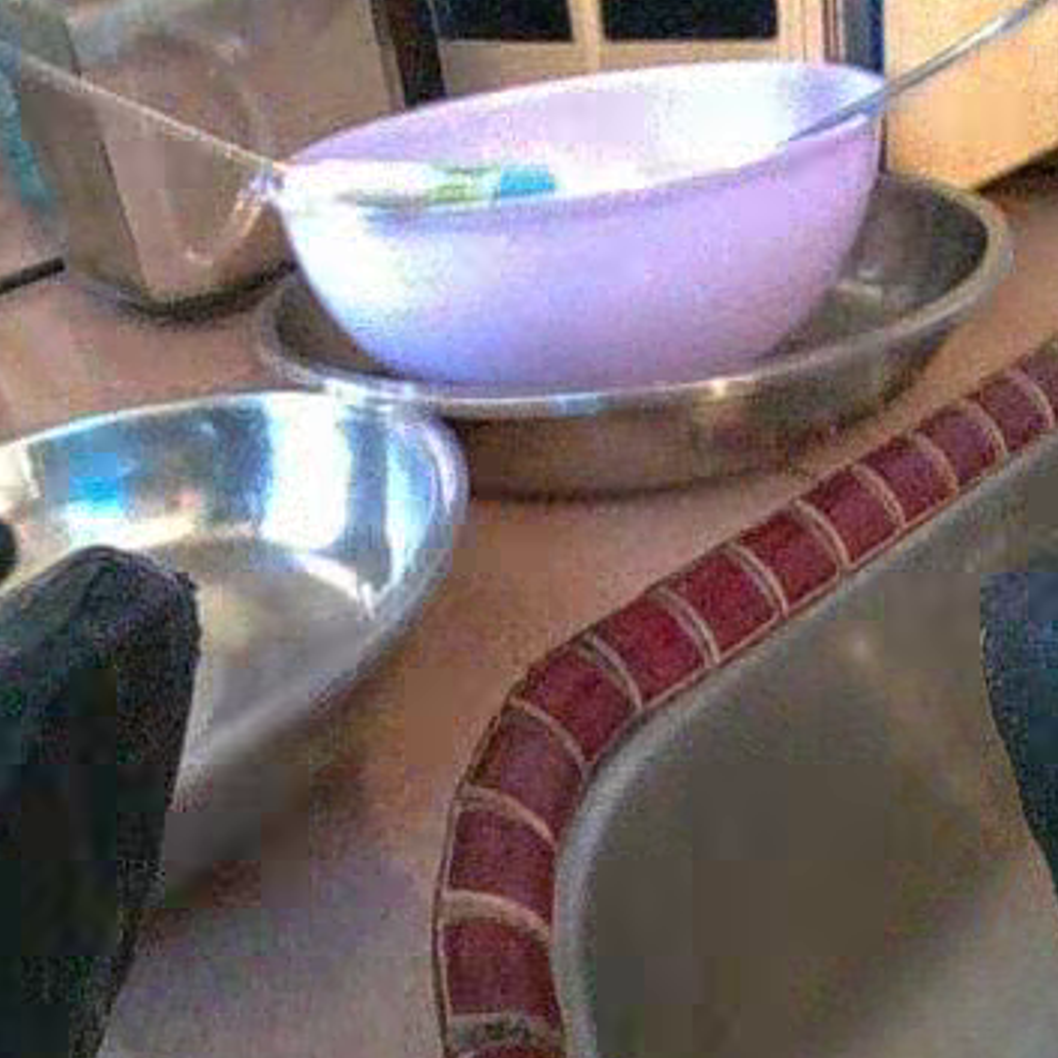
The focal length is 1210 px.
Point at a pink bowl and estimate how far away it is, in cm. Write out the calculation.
Location: (663, 283)
Edge pixels: (302, 261), (865, 205)
Span in pixels = sqrt((865 - 302)^2 + (261 - 205)^2) = 566 px
Physical span ≈ 11.8 cm
Distance from the camera = focal length * physical span / span in pixels = 1210 * 11.8 / 566 = 25.2 cm
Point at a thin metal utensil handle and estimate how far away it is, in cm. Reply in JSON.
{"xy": [870, 106], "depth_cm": 24.9}
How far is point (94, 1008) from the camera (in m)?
0.076
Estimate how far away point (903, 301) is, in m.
0.287
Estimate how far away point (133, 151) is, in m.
0.384
